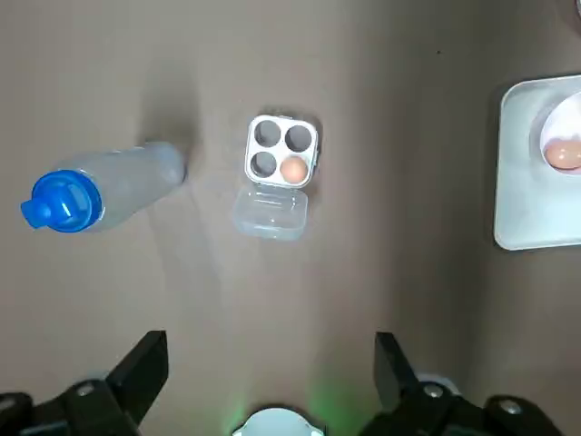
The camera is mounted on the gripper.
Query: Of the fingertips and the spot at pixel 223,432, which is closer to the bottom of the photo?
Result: The spot at pixel 223,432.
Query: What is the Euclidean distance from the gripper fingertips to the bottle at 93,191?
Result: Approximately 29.1 centimeters.
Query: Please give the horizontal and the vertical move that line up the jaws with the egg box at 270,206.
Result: Left: 3.0 centimeters / up: 2.7 centimeters.
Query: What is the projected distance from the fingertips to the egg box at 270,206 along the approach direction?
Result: Approximately 37.8 centimeters.
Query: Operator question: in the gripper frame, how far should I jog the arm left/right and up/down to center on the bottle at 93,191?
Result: Left: 19.7 centimeters / up: 5.7 centimeters.
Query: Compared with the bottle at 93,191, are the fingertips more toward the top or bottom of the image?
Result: Bottom.
